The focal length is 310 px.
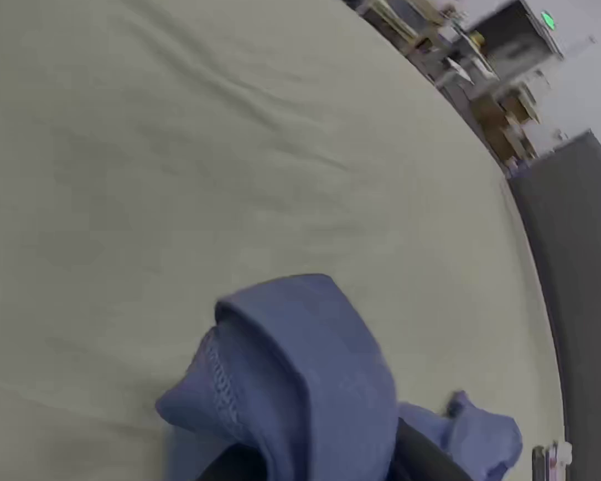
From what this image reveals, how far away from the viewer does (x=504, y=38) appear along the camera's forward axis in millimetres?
4625

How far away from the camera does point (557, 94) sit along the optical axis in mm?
4607

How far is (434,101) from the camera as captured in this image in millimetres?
986

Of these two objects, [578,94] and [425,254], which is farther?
[578,94]

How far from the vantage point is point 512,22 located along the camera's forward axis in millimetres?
4220

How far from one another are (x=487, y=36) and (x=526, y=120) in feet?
6.30

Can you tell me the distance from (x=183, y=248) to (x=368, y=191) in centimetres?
28.4

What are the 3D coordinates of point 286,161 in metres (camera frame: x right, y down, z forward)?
(-0.017, -0.092, 0.361)

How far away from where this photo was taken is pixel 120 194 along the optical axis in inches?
9.03

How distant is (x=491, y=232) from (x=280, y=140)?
2.170ft

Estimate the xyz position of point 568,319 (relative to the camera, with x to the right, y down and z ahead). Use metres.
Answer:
(0.912, 0.256, 0.786)

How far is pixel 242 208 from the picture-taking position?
296 millimetres

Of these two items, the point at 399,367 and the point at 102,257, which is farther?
the point at 399,367

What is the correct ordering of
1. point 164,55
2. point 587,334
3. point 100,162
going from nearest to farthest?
1. point 100,162
2. point 164,55
3. point 587,334

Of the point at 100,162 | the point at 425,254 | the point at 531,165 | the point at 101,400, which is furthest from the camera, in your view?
the point at 531,165

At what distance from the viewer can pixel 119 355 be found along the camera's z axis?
0.18 meters

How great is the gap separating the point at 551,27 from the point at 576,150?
17.912ft

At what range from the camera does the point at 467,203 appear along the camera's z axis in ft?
2.33

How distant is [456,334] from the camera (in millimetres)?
431

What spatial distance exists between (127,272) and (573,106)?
796.0 cm

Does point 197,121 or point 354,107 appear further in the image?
point 354,107

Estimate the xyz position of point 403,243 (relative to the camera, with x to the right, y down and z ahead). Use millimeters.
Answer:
(148, 3, 438)

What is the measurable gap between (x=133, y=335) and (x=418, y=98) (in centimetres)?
96.3
